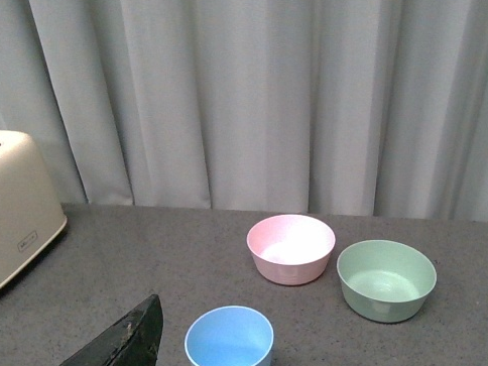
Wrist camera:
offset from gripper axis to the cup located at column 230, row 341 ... 6.4 cm to the left, 23.9 cm down
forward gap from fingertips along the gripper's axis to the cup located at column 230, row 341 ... 20.7 cm
